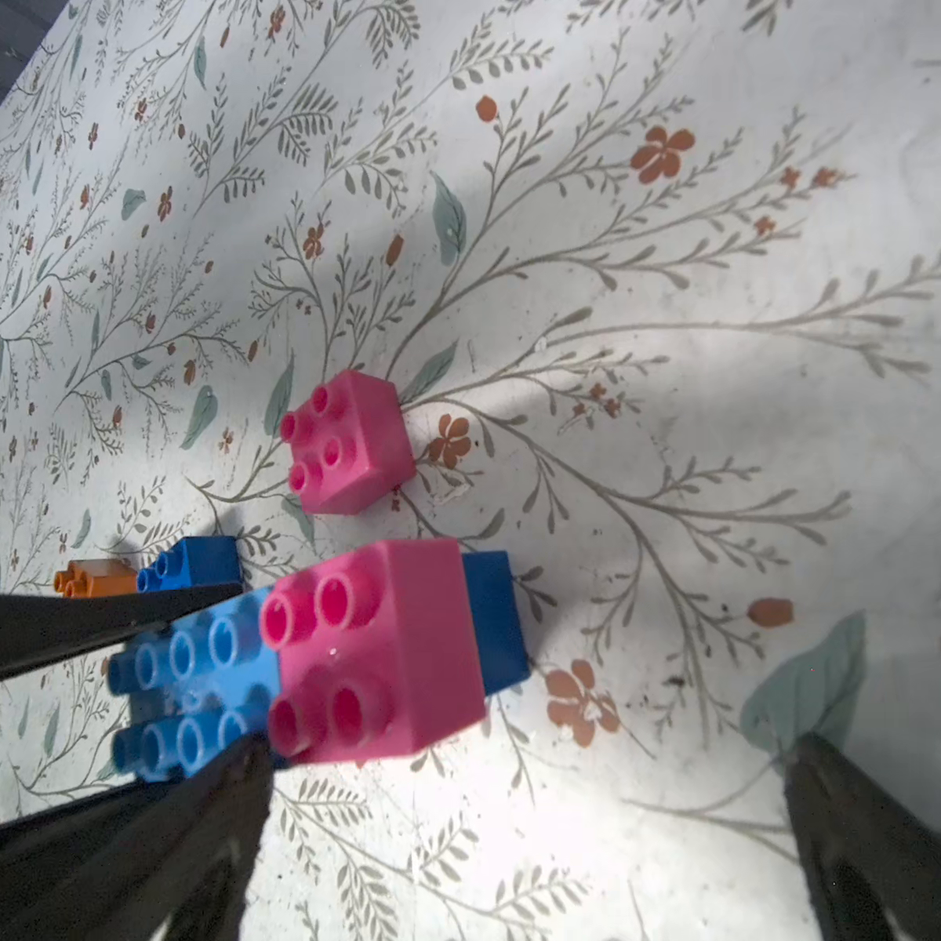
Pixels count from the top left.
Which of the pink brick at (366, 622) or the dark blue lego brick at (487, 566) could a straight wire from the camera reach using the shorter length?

the pink brick

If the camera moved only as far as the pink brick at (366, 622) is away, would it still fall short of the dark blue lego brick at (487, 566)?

yes

